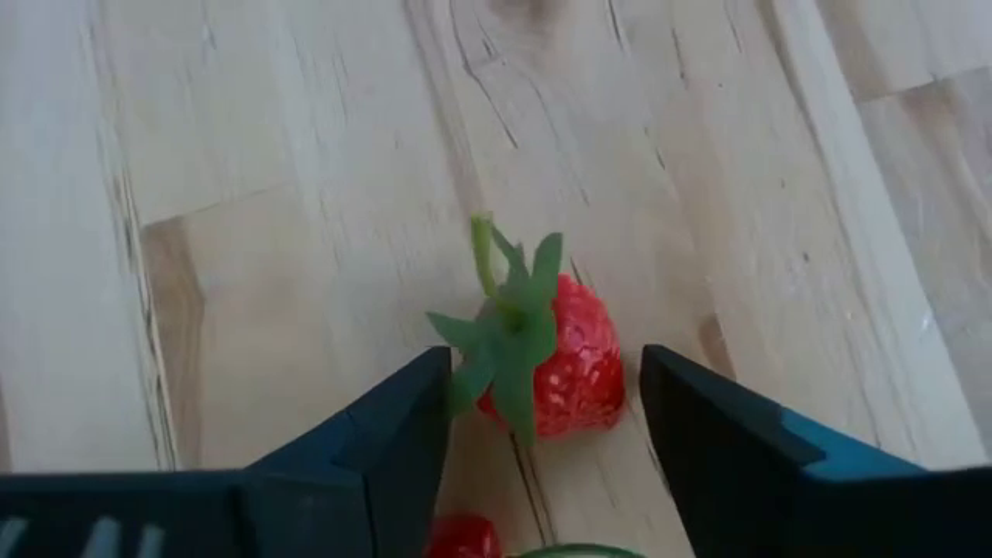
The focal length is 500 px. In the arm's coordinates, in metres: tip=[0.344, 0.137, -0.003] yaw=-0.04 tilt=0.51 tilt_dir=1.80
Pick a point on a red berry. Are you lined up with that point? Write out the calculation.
Red berry: at (580, 392)
Spot straight below the gripper: (552, 366)
Offset right in the picture ≈ 0.006 m
Offset up in the picture ≈ -0.004 m
Picture right, in the arm's axes = (cos(yaw), sin(yaw)) = (cos(-0.04), sin(-0.04)) = (0.999, -0.040)
Picture up, in the arm's axes = (-sin(yaw), cos(yaw)) = (0.040, 0.999)
Move = offset right * picture right + offset up * picture up = 0.006 * (0.999, -0.040) + (-0.004) * (0.040, 0.999) = (0.006, -0.004) m
Goal = tip + move = (0.344, 0.137) + (0.006, -0.004) = (0.350, 0.133) m
Distance to move = sqrt(0.006^2 + (-0.004)^2) = 0.007 m
Lined up (within 0.02 m)? 0.007 < 0.02, so yes
